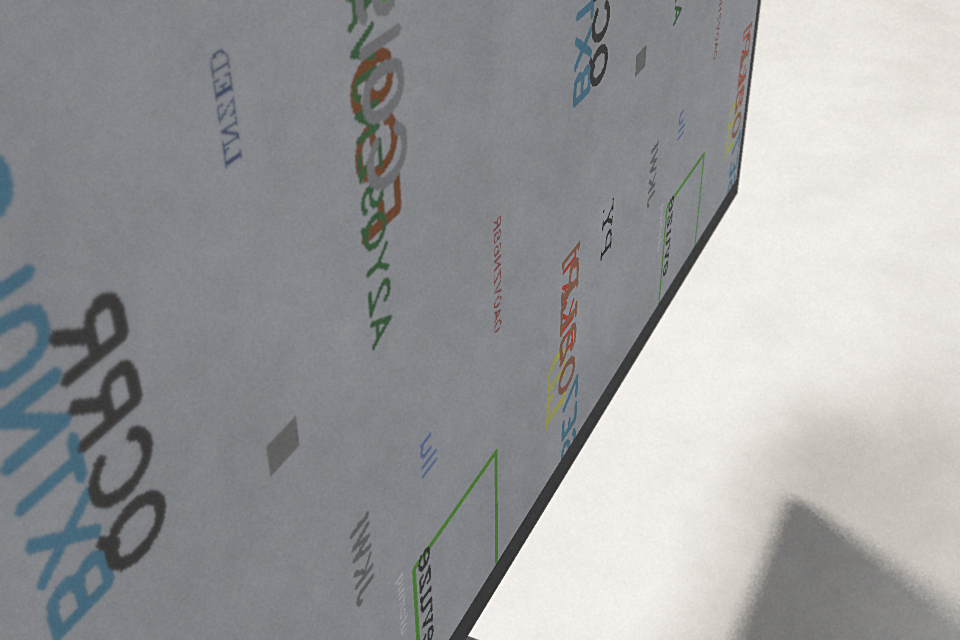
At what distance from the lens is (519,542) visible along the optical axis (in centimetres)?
33.7

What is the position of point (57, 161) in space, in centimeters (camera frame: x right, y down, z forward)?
(-4.8, -1.8, 13.5)

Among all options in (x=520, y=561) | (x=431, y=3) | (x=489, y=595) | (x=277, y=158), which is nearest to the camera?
(x=277, y=158)

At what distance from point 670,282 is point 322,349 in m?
0.25

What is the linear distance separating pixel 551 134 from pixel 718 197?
210 millimetres

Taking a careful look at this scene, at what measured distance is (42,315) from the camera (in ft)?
0.46

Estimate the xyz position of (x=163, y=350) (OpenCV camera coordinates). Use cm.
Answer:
(-4.3, 0.4, 16.2)

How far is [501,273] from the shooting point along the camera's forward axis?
0.27m

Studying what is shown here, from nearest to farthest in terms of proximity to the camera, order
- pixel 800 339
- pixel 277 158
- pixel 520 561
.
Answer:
1. pixel 277 158
2. pixel 520 561
3. pixel 800 339

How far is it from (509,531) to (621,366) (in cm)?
9.3

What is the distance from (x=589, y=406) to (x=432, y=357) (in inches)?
5.18

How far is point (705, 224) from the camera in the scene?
0.47 meters

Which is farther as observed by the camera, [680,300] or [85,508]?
[680,300]

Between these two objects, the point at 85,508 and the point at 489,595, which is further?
the point at 489,595

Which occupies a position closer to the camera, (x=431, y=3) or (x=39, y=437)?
(x=39, y=437)

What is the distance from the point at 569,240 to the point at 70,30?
19.4cm

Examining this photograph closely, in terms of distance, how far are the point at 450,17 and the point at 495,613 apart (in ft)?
1.07

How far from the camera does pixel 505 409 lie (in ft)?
0.98

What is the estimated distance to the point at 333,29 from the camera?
0.18 m

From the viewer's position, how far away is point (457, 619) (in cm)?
30.1

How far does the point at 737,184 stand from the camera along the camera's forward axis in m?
0.51

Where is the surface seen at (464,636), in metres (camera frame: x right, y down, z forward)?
(-0.004, 0.082, 0.311)

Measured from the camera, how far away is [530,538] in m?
0.53
